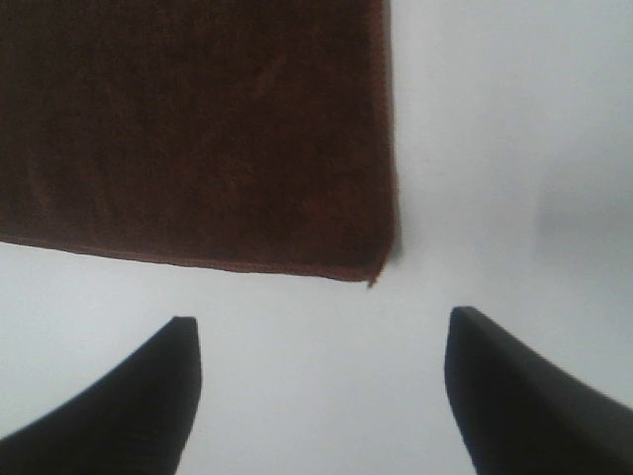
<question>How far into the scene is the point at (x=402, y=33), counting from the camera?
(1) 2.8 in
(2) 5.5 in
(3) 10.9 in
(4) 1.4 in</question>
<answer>(2) 5.5 in</answer>
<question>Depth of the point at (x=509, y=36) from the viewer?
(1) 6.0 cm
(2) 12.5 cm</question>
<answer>(2) 12.5 cm</answer>
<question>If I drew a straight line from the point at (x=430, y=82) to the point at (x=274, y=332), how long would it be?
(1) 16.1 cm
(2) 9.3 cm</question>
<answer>(2) 9.3 cm</answer>
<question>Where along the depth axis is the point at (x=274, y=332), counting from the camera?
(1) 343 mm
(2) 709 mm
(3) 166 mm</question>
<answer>(3) 166 mm</answer>
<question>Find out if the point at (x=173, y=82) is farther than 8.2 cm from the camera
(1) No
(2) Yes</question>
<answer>(2) Yes</answer>
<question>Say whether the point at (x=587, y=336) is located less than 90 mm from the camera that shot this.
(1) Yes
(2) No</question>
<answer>(2) No</answer>
